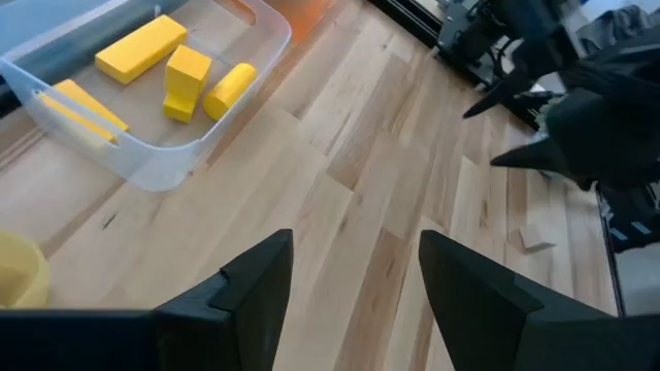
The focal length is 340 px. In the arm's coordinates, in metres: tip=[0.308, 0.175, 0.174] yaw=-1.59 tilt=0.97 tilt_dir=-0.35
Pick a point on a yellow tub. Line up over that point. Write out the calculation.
Yellow tub: at (24, 266)
Going straight down, the gripper lands at: (241, 330)
Gap right in the picture ≈ -0.130 m
Gap up in the picture ≈ 0.017 m
Picture right, in the arm's axes = (cos(yaw), sin(yaw)) = (cos(-1.59), sin(-1.59)) = (-0.019, -1.000)
Picture up, in the arm's axes = (-sin(yaw), cos(yaw)) = (1.000, -0.019)
Move = gap right * picture right + gap up * picture up = -0.130 * (-0.019, -1.000) + 0.017 * (1.000, -0.019) = (0.019, 0.130) m
New position = tip + move = (0.308, 0.175) + (0.019, 0.130) = (0.327, 0.305) m
Length of the move = sqrt(0.019^2 + 0.130^2) = 0.131 m
Lined up before the move (within 0.02 m)? 0.131 >= 0.02, so no
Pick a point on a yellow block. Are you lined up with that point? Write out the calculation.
Yellow block: at (127, 58)
Going straight down, the gripper lands at: (241, 330)
Gap right in the picture ≈ -0.138 m
Gap up in the picture ≈ 0.213 m
Picture right, in the arm's axes = (cos(yaw), sin(yaw)) = (cos(-1.59), sin(-1.59)) = (-0.019, -1.000)
Picture up, in the arm's axes = (-sin(yaw), cos(yaw)) = (1.000, -0.019)
Move = gap right * picture right + gap up * picture up = -0.138 * (-0.019, -1.000) + 0.213 * (1.000, -0.019) = (0.216, 0.134) m
New position = tip + move = (0.308, 0.175) + (0.216, 0.134) = (0.524, 0.309) m
Length of the move = sqrt(0.216^2 + 0.134^2) = 0.254 m
Lined up (within 0.02 m)? 0.254 >= 0.02, so no
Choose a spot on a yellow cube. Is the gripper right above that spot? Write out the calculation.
Yellow cube: at (189, 63)
Going straight down, the gripper lands at: (241, 330)
Gap right in the picture ≈ -0.085 m
Gap up in the picture ≈ 0.200 m
Picture right, in the arm's axes = (cos(yaw), sin(yaw)) = (cos(-1.59), sin(-1.59)) = (-0.019, -1.000)
Picture up, in the arm's axes = (-sin(yaw), cos(yaw)) = (1.000, -0.019)
Move = gap right * picture right + gap up * picture up = -0.085 * (-0.019, -1.000) + 0.200 * (1.000, -0.019) = (0.202, 0.081) m
New position = tip + move = (0.308, 0.175) + (0.202, 0.081) = (0.510, 0.256) m
Length of the move = sqrt(0.202^2 + 0.081^2) = 0.218 m
Lined up (within 0.02 m)? 0.218 >= 0.02, so no
